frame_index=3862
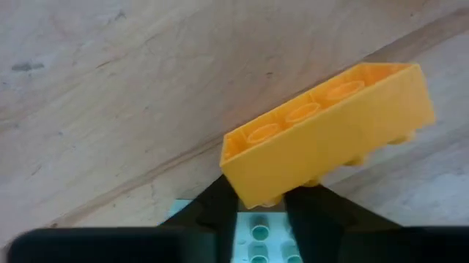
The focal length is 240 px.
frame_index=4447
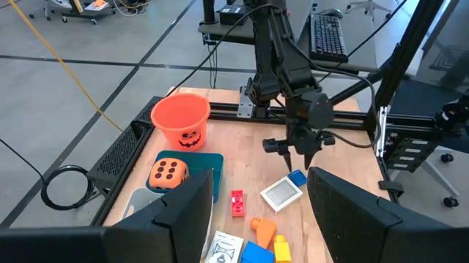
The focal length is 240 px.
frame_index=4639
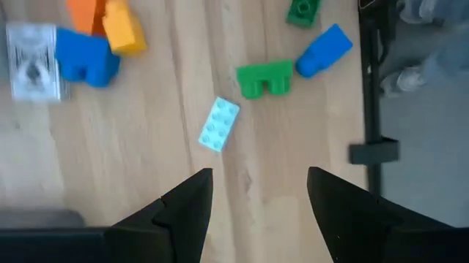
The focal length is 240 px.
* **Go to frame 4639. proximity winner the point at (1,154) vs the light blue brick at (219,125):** The light blue brick at (219,125)
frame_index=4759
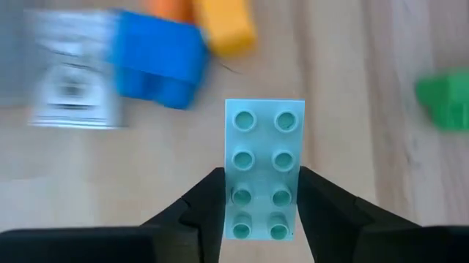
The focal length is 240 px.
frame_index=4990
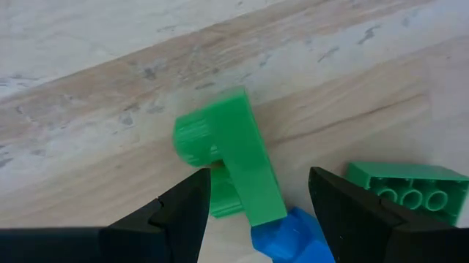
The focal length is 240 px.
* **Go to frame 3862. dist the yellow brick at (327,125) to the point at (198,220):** 0.045 metres
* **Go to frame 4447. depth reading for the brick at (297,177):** 0.648 metres
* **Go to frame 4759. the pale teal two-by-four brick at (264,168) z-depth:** 0.098 metres
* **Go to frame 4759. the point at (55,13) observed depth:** 0.184 metres
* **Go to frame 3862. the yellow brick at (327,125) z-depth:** 0.069 metres
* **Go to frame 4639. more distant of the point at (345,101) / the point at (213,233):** The point at (213,233)
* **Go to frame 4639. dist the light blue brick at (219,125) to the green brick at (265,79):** 0.081 metres
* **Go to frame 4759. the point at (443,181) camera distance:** 0.172 metres
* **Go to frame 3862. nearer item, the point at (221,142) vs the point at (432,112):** The point at (432,112)
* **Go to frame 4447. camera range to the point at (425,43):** 1.336 metres
